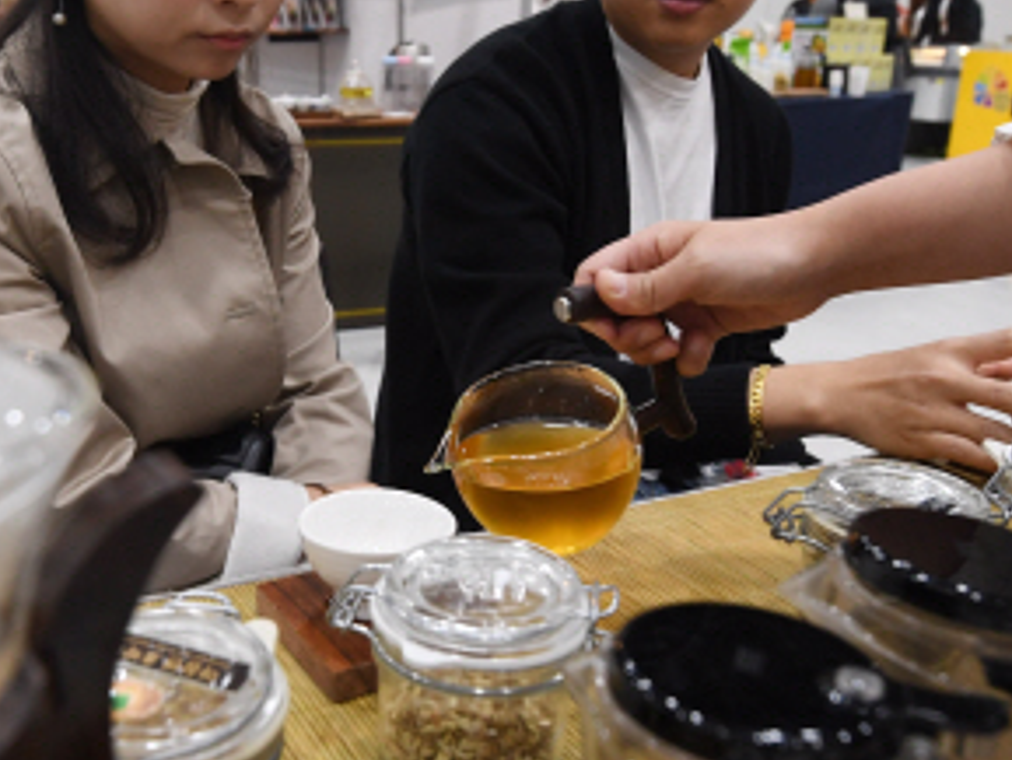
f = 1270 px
the surface at (705,141) depth estimate: 112.8 centimetres
the glass teapot with amber tea at (555,443) to the glass jar with dried herbs at (201,744) straight line: 29.2 centimetres
more distant of the surface at (407,716) / the small white cup at (369,530): The small white cup at (369,530)
camera range to the glass jar with dried herbs at (201,744): 42.2 centimetres
